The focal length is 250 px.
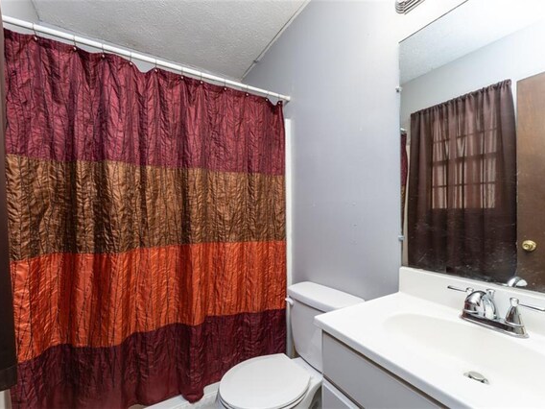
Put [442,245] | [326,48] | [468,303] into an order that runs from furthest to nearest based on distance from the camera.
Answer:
1. [326,48]
2. [442,245]
3. [468,303]

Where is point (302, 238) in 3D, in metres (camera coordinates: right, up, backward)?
(0.20, -0.22, -1.59)

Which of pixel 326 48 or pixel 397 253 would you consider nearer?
pixel 397 253

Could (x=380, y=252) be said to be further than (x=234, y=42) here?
No

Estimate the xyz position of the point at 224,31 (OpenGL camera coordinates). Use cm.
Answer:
(-34, 120, -170)

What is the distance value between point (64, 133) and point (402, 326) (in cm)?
159

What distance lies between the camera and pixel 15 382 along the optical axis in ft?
2.49

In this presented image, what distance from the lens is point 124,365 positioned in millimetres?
1215

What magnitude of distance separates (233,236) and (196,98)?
32.9 inches

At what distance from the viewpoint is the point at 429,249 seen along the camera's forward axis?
951mm

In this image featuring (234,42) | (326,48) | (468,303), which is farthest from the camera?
(234,42)

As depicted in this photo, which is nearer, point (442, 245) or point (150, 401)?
point (442, 245)

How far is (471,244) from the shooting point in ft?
2.74

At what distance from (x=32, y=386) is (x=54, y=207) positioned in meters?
0.75

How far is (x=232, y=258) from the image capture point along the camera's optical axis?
1.49 meters

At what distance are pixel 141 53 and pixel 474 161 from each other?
2361 mm

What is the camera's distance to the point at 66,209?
1.13 metres

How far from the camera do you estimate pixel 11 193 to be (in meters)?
0.99

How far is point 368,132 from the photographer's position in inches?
45.0

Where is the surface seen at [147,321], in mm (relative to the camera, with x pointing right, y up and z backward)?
(-641, -597, -1258)

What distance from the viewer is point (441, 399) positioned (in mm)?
473

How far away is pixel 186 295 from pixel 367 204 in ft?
3.55

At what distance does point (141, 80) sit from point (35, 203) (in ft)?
2.47
